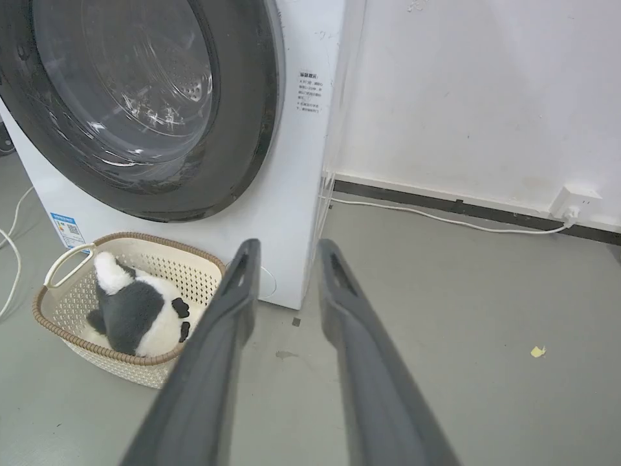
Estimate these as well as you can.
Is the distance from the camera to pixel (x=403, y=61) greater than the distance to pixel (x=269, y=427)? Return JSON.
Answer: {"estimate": true}
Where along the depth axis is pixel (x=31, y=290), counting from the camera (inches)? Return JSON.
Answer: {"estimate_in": 25.8}
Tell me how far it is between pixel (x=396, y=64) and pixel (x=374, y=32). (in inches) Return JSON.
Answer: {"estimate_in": 3.8}
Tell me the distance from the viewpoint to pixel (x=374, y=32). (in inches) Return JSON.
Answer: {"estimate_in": 31.2}
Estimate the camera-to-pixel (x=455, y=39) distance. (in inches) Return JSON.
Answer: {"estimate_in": 30.5}
